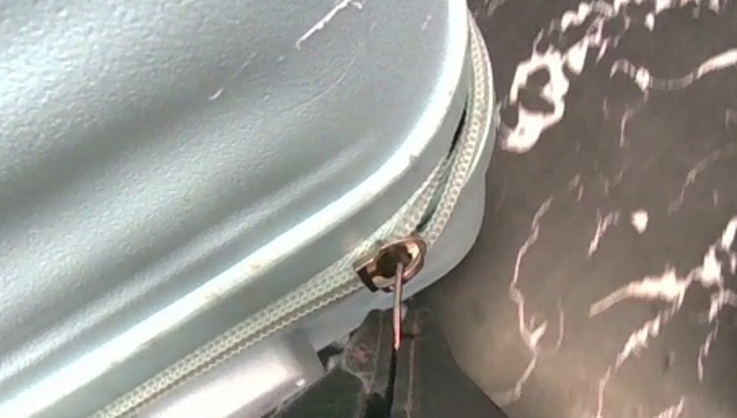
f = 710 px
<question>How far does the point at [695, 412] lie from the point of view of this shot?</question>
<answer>234 mm.</answer>
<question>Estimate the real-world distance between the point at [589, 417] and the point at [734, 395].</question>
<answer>51 mm.</answer>
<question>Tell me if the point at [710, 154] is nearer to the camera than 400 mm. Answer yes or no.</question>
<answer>Yes.</answer>
